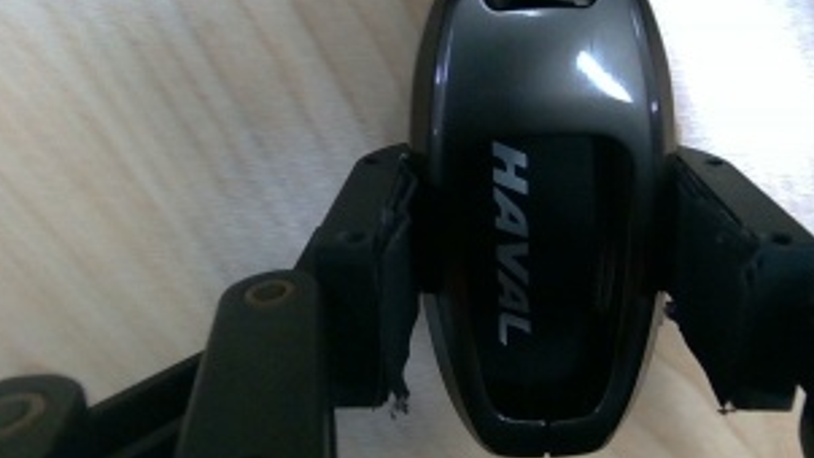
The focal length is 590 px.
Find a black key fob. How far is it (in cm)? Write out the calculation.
Pixel: (540, 92)
Edges: (419, 207), (656, 207)
Size in pixels = 656 - 419 = 237 px
Actual size ≈ 3.3 cm
Distance from the camera = focal length * actual size / size in pixels = 590 * 3.3 / 237 = 8.2 cm
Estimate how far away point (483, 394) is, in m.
0.09
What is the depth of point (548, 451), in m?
0.09
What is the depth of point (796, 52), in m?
0.10
